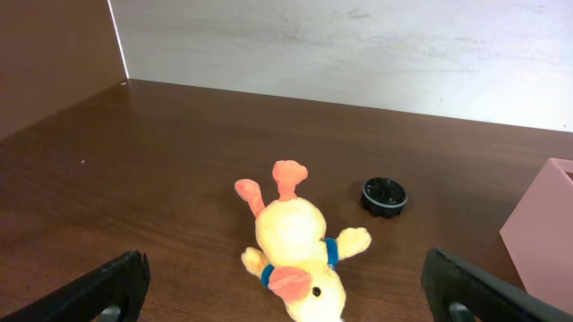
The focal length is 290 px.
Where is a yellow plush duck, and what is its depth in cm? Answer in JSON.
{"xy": [293, 265], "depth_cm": 23.9}
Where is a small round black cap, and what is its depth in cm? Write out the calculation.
Position in the image: (382, 198)
Endpoints: (362, 187), (403, 208)
Apparent span = sqrt((403 - 362)^2 + (208 - 187)^2) = 46 px
True span ≈ 5.2 cm
Distance from the camera = focal length * true span / apparent span = 290 * 5.2 / 46 = 32.8 cm
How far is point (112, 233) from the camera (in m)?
0.31
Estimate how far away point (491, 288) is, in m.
0.07
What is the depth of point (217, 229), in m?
0.32
